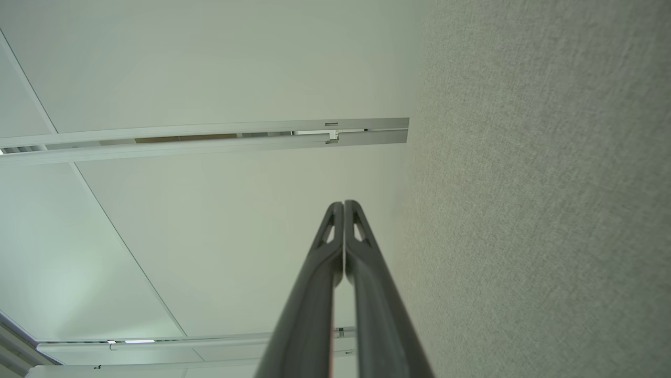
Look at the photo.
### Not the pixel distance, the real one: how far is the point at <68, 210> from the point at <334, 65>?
97.4 cm

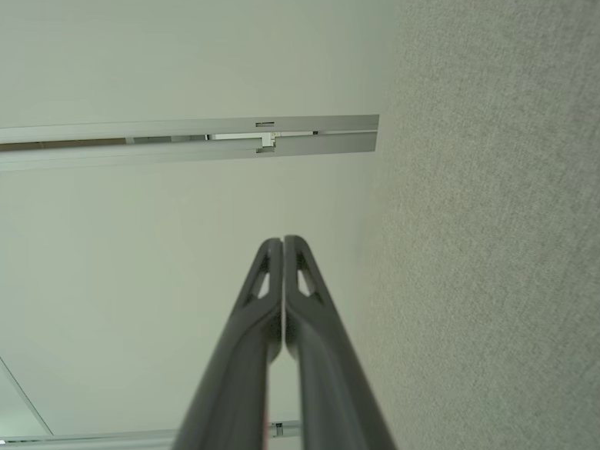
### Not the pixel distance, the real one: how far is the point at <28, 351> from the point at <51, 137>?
65.1 cm

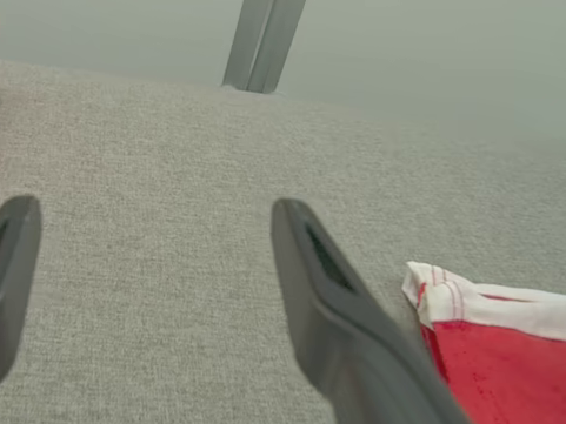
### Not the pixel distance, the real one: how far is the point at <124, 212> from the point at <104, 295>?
5.6 cm

